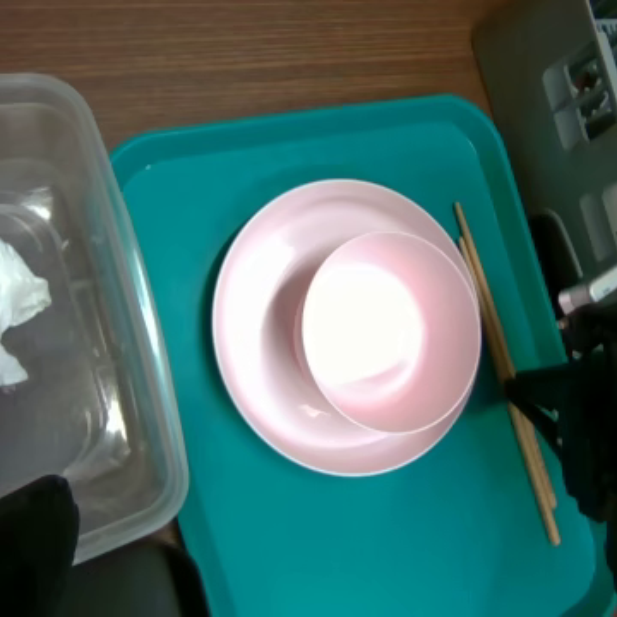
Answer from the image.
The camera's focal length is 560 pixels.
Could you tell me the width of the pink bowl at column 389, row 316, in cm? 11.5 cm.
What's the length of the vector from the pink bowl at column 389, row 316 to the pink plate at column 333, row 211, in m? 0.079 m.
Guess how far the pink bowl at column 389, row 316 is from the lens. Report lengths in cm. 37.5 cm.
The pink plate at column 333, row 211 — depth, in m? 0.362 m.
